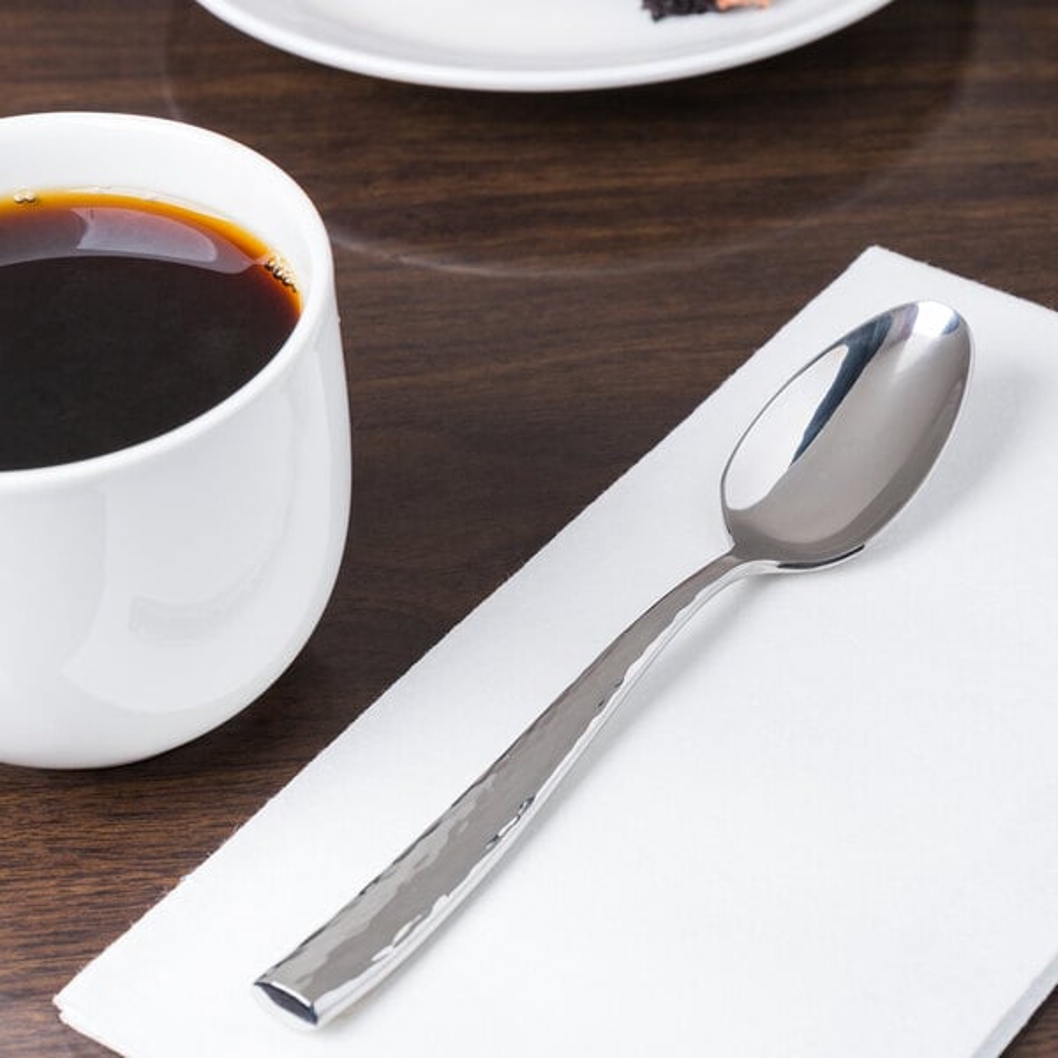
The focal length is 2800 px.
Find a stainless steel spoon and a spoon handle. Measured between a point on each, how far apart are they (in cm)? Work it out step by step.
Stainless steel spoon: pixel (769, 524), depth ≈ 42.4 cm
Spoon handle: pixel (475, 824), depth ≈ 37.7 cm
Difference across the image ≈ 5.9 cm
Depth difference = 42.4 − 37.7 = 4.7 cm
Straight-line distance = √(difference across the image² + depth difference²) = √(5.9² + 4.7²) = 7.5 cm
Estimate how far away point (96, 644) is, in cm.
36.7
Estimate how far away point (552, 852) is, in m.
0.379
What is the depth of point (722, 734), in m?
0.395
